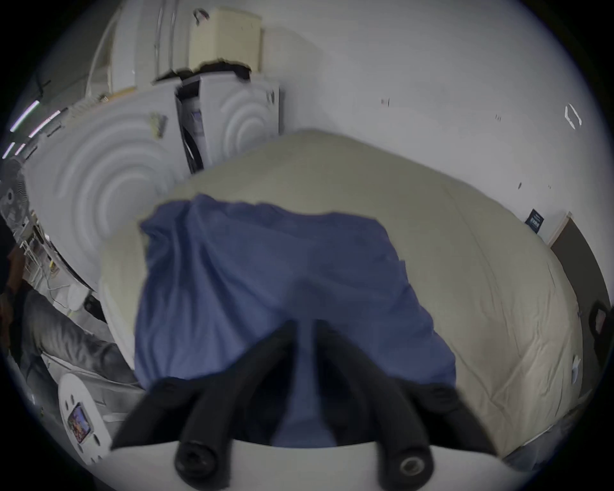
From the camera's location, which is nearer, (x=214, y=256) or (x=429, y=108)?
(x=214, y=256)

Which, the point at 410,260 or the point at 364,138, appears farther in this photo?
the point at 364,138

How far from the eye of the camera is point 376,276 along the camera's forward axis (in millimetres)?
256

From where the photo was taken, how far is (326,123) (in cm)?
93.5

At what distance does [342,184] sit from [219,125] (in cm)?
57.2

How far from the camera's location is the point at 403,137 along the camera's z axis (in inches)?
31.48

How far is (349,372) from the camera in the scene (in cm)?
6.1

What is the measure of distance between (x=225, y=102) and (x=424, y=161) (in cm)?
104.7

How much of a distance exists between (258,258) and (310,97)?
1.10m

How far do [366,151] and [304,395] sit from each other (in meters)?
0.84

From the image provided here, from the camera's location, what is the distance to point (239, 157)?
557 mm

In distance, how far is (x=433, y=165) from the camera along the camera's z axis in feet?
2.65

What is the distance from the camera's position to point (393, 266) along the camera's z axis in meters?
0.27

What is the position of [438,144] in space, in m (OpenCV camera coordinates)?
(0.719, -0.557, 0.719)

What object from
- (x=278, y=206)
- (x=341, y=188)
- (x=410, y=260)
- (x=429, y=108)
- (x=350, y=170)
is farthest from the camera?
(x=429, y=108)

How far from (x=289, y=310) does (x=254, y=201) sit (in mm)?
257

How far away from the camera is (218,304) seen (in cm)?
20.9

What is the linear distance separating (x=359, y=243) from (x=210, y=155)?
0.68m

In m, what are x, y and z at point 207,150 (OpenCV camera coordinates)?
(-0.398, -0.380, 0.583)

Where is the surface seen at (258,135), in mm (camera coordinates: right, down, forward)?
(-257, -586, 822)

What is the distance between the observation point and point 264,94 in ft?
2.30

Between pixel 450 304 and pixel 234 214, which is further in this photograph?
pixel 234 214

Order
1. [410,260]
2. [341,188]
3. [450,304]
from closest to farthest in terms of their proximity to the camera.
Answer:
[450,304] < [410,260] < [341,188]
